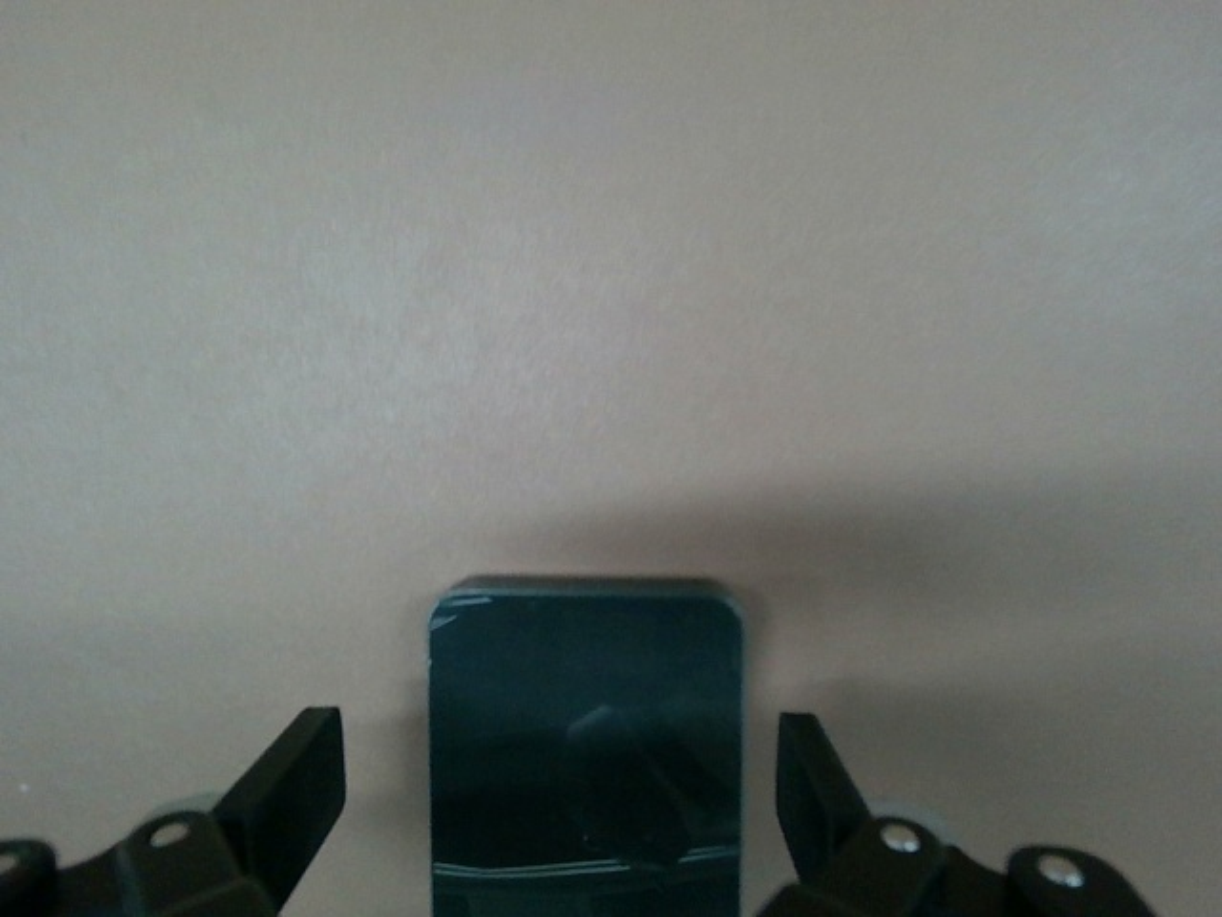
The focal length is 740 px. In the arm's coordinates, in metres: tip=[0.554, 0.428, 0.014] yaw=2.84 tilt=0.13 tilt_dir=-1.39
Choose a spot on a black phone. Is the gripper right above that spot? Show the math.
Black phone: pixel (583, 747)
Going straight down, the gripper lands at: (569, 724)
Error right in the image ≈ 0.003 m
Error up in the image ≈ -0.005 m
Image right, in the arm's axes = (cos(yaw), sin(yaw)) = (cos(2.84), sin(2.84)) = (-0.955, 0.297)
Image up, in the arm's axes = (-sin(yaw), cos(yaw)) = (-0.297, -0.955)
Move = error right × image right + error up × image up = 0.003 × (-0.955, 0.297) + (-0.005) × (-0.297, -0.955) = (-0.001, 0.006) m
New position = tip + move = (0.554, 0.428) + (-0.001, 0.006) = (0.553, 0.434) m
Distance to move = √((-0.001)² + 0.006²) = 0.006 m
Lined up (within 0.02 m)? 0.006 < 0.02, so yes
